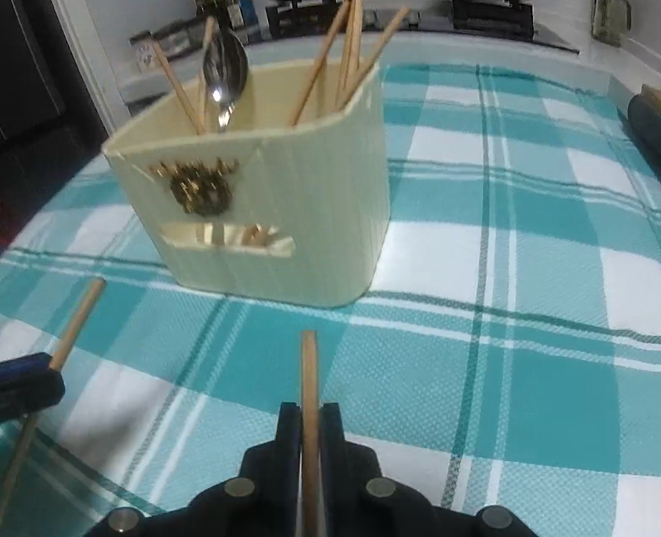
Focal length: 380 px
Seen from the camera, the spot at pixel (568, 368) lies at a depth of 18.3 cm.
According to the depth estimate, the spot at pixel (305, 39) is 64.2 cm from the camera.
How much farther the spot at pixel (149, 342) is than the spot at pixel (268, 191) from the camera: 5.9 cm.
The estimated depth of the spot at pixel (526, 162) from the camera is 33.4 cm.
